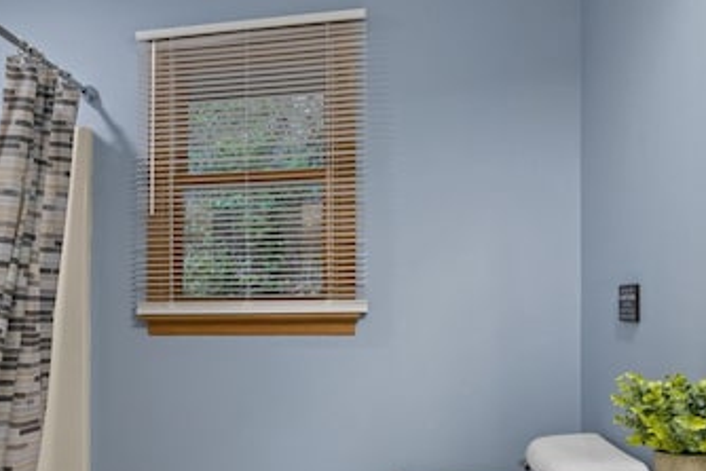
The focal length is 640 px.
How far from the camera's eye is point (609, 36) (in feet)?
6.36

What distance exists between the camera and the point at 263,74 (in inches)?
88.5

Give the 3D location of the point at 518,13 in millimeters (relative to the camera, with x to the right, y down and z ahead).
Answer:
(515, -699, 2243)

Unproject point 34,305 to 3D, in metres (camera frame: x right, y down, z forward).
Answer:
(-0.98, 0.21, 1.86)

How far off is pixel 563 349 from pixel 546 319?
107mm

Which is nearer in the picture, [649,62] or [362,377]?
[649,62]

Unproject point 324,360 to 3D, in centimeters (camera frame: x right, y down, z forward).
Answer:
(-10, 43, 215)

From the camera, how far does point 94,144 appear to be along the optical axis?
90.5 inches

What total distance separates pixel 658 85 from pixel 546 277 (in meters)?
0.74

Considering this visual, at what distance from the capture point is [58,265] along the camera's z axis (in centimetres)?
199

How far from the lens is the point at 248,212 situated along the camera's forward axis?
2198mm

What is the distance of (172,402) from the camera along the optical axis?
2.17 meters

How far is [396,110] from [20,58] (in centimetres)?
121

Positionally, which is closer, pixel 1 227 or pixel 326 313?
pixel 1 227

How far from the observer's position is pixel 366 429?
2115 millimetres

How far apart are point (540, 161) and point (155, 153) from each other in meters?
1.30

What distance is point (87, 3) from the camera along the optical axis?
7.80 feet

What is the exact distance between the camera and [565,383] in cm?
210

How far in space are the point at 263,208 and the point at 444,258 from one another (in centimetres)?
63

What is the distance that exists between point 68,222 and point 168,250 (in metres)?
0.38
